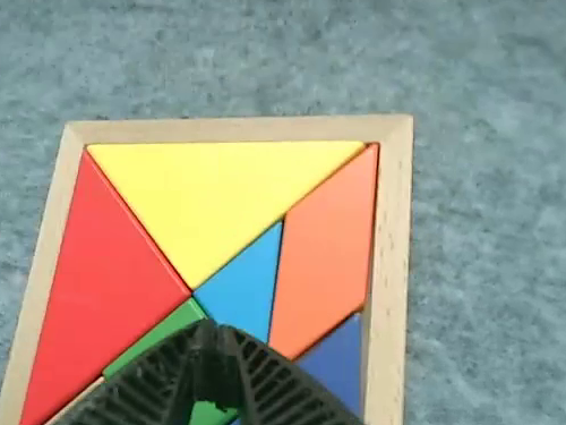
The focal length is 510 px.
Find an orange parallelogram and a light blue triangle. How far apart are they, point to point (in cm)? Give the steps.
Orange parallelogram: at (326, 251), depth ≈ 14.9 cm
Light blue triangle: at (247, 289), depth ≈ 15.1 cm
Difference in the image plane ≈ 2.6 cm
Depth difference = 15.1 - 14.9 = 0.2 cm
Total distance = √(difference in the image plane² + depth difference²) = √(2.6² + 0.2²) = 2.6 cm
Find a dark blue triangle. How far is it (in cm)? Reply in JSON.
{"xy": [333, 357], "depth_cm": 13.9}
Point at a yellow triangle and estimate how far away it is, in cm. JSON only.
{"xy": [214, 197], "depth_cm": 16.3}
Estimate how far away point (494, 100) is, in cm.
15.9
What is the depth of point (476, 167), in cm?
15.4
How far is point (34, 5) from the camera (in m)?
0.22
